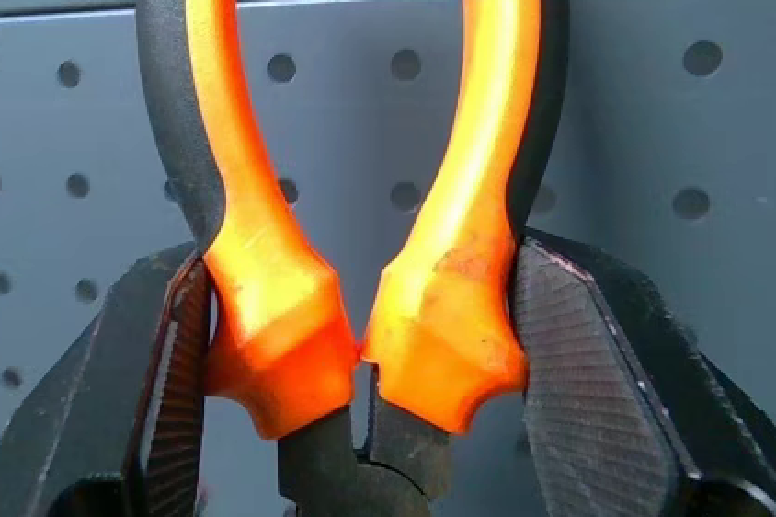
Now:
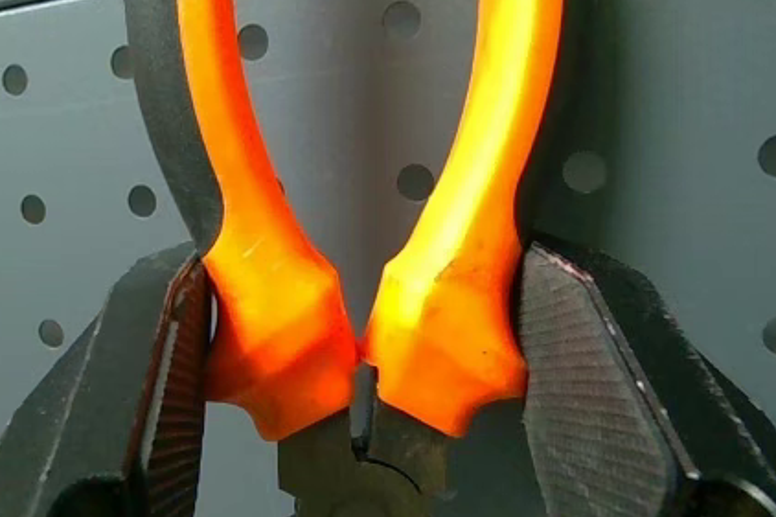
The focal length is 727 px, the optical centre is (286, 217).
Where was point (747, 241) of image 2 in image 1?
hidden
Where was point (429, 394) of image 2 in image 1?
moved
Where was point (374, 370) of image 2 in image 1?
on the gripper
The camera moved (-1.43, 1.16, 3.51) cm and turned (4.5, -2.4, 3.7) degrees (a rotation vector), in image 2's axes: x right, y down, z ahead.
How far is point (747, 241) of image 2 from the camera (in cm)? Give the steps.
Same point in image 1: hidden, so can't triangulate
Depth by eye ≈ 10.2 cm
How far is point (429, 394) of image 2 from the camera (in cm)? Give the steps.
Same point in image 1: it moved, so can't triangulate
Depth by eye ≈ 8.5 cm
